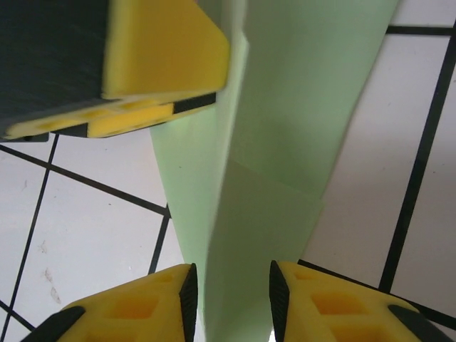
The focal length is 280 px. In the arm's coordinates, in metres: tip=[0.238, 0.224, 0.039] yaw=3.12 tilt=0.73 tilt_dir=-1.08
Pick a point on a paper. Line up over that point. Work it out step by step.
Paper: pixel (299, 107)
Going straight down, the gripper lands at: (263, 263)
Gap right in the image ≈ 0.021 m
Gap up in the image ≈ 0.064 m
Image right, in the arm's axes = (cos(yaw), sin(yaw)) = (cos(3.12), sin(3.12)) = (-1.000, 0.022)
Image up, in the arm's axes = (-sin(yaw), cos(yaw)) = (-0.022, -1.000)
Move = gap right * image right + gap up * image up = 0.021 * (-1.000, 0.022) + 0.064 * (-0.022, -1.000) = (-0.022, -0.064) m
Goal = tip + move = (0.238, 0.224) + (-0.022, -0.064) = (0.216, 0.160) m
Length of the move = sqrt((-0.022)^2 + (-0.064)^2) = 0.068 m
Already lined up (within 0.02 m)? 0.068 >= 0.02, so no
